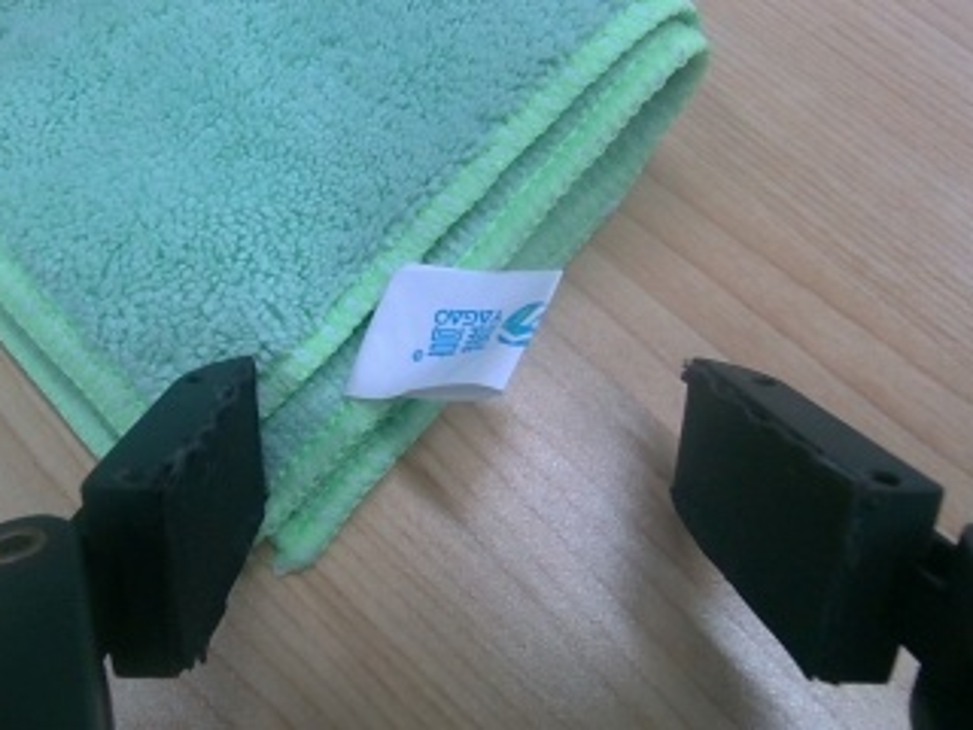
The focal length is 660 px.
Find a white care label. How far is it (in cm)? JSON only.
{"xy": [454, 317], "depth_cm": 8.6}
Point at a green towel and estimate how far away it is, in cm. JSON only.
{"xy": [174, 168], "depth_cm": 10.3}
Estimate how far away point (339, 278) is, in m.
0.092
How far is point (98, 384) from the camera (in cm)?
9.5
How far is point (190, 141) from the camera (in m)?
0.105
